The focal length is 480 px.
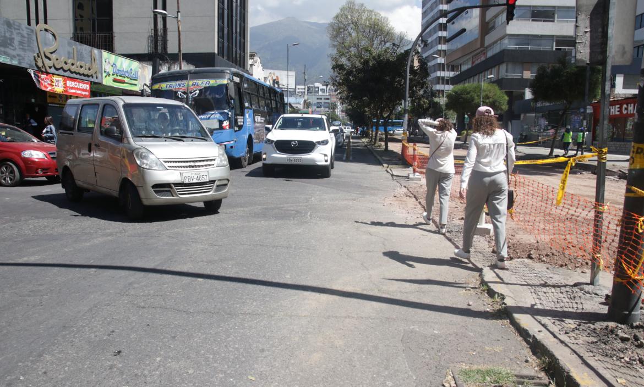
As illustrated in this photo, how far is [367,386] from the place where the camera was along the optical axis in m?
3.08

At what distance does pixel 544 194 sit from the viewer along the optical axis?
1280cm

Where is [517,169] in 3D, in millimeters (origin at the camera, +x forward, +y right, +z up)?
(20922, 8467, 1036)

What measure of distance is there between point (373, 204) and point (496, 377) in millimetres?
7293

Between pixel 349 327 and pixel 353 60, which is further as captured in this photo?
pixel 353 60

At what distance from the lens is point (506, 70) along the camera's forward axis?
52031 mm

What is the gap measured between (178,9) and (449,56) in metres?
55.8

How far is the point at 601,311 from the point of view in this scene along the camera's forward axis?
4168 millimetres

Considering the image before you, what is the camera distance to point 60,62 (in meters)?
19.6

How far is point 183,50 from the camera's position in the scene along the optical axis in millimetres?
39094

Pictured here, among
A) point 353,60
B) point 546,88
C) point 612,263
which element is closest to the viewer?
point 612,263

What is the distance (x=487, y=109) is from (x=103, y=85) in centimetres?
2180

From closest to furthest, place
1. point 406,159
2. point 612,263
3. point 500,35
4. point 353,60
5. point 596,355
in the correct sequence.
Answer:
point 596,355, point 612,263, point 406,159, point 353,60, point 500,35

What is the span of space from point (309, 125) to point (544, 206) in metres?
7.50

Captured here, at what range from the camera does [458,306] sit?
4566 mm

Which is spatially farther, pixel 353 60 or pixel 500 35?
pixel 500 35

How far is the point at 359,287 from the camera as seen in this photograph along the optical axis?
497cm

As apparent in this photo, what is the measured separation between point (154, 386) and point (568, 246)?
5.80 meters

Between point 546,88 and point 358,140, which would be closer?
point 546,88

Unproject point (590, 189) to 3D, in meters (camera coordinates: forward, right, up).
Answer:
(14.26, 7.91, 0.11)

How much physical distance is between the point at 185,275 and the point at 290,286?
1.17m

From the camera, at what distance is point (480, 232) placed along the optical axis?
651 centimetres

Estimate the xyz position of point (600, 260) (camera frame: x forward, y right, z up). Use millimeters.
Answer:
(4773, 2752, -660)
